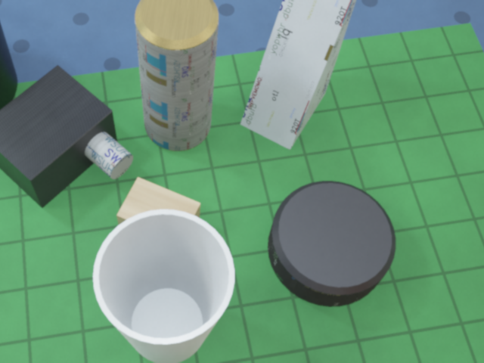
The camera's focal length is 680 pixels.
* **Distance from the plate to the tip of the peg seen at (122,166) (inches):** 1.1
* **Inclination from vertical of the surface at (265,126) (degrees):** 23
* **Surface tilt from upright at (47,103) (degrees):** 90
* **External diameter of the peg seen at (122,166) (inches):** 0.9
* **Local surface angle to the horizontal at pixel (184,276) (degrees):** 83
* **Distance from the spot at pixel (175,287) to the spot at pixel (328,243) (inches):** 4.3
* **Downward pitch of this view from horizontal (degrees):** 62
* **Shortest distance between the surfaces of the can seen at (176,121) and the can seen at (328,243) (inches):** 3.3
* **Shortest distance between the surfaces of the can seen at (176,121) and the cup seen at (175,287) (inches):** 3.8
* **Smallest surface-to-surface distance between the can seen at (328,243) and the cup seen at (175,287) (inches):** 2.1
